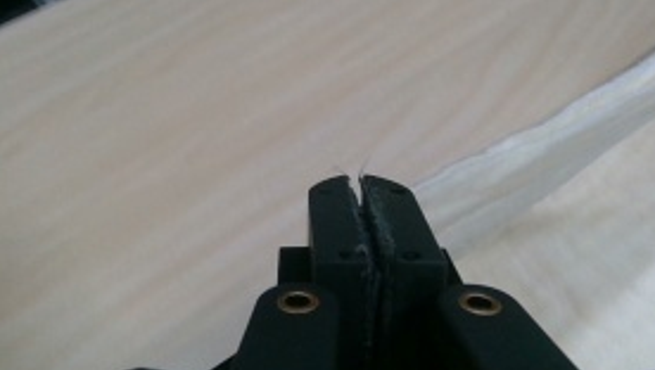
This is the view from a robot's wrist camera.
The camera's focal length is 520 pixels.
Compared with the point at 582,345, is the point at 74,5 closer to the camera? True or false?
=> false
Where along the depth axis is the point at 563,72, counting from the camera?
=> 27.1 cm
Is the point at 148,335 nearer than 30 cm to the camera or not? True or false?
=> true
What's the camera's distance to the point at 103,134?
=> 25.9 cm
I'd like the distance from the camera to the point at 402,311.
=> 8.0 cm
Report the depth value at the point at 29,240.
=> 22.4 cm
Estimate the true distance between the point at 563,72 and the point at 74,5.
=> 29.9 cm
